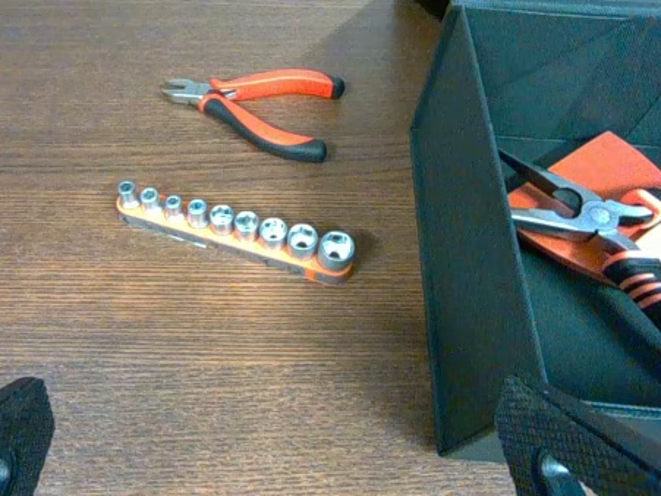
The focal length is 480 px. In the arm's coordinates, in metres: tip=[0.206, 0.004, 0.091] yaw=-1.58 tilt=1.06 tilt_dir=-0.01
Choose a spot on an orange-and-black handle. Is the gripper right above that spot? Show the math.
Orange-and-black handle: pixel (633, 269)
Where the gripper would land: (272, 475)
Offset right in the image: about 0.159 m
Offset up in the image: about 0.079 m
Image right, in the arm's axes = (cos(yaw), sin(yaw)) = (cos(-1.58), sin(-1.58)) = (-0.009, -1.000)
Image up, in the arm's axes = (-sin(yaw), cos(yaw)) = (1.000, -0.009)
Move = offset right * image right + offset up * image up = 0.159 * (-0.009, -1.000) + 0.079 * (1.000, -0.009) = (0.078, -0.160) m
Goal = tip + move = (0.206, 0.004) + (0.078, -0.160) = (0.284, -0.156) m
Length of the move = sqrt(0.078^2 + (-0.160)^2) = 0.178 m
Lined up (within 0.02 m)? 0.178 >= 0.02, so no
